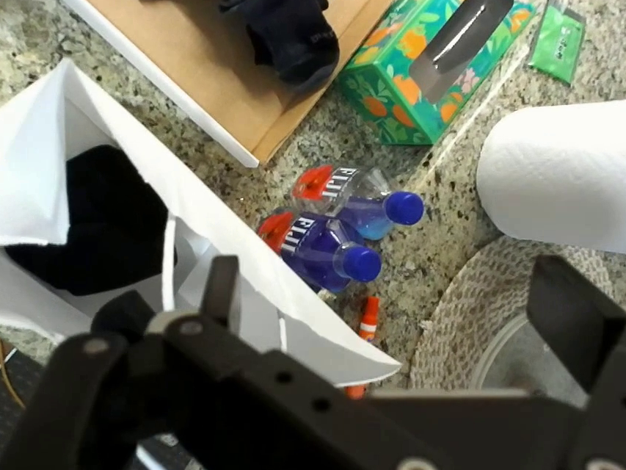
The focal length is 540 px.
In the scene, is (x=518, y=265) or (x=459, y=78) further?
(x=518, y=265)

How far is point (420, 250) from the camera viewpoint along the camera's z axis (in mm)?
592

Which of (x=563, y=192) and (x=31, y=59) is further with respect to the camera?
(x=563, y=192)

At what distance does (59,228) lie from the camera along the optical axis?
210 mm

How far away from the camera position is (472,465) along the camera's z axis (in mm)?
83

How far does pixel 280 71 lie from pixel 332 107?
10.2 centimetres

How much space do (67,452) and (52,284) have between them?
0.427 m

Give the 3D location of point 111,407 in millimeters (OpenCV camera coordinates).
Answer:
(-38, 33, 102)

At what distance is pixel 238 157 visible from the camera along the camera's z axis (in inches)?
22.11

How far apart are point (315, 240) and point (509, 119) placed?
273mm

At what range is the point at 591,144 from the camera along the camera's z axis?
1.659 feet

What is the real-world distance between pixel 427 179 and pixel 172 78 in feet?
0.945

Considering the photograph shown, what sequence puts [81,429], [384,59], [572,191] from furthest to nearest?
[384,59] → [572,191] → [81,429]

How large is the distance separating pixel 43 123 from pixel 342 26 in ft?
1.347

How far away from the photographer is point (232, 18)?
56.1 cm

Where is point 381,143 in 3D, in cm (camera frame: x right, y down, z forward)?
(8.7, -11.6, 68.1)

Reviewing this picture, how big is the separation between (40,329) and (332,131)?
1.576 ft

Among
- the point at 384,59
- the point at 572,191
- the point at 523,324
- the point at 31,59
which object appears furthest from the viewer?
the point at 523,324

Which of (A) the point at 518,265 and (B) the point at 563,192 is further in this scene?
(A) the point at 518,265

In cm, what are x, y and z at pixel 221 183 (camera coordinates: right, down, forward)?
(-10.1, -5.6, 58.5)

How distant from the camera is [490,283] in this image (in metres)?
0.648

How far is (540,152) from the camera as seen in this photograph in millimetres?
550

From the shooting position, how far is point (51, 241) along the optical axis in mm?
205
